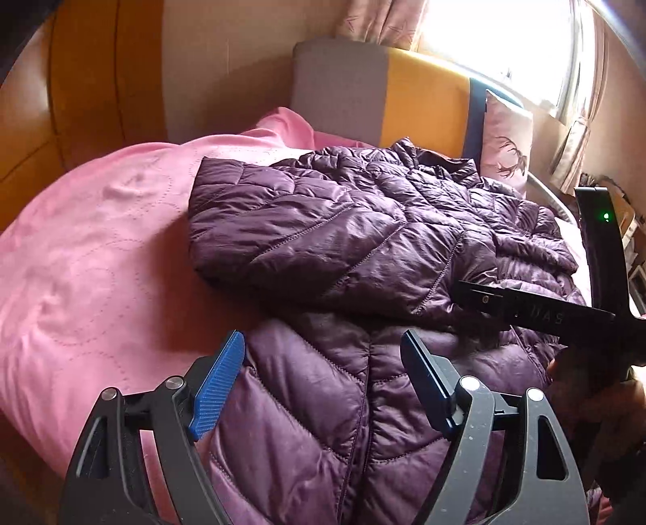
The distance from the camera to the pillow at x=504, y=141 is 74.7 centimetres.
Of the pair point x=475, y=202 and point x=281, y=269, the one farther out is point x=475, y=202.
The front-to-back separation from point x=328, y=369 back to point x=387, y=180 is 14.7 centimetres.
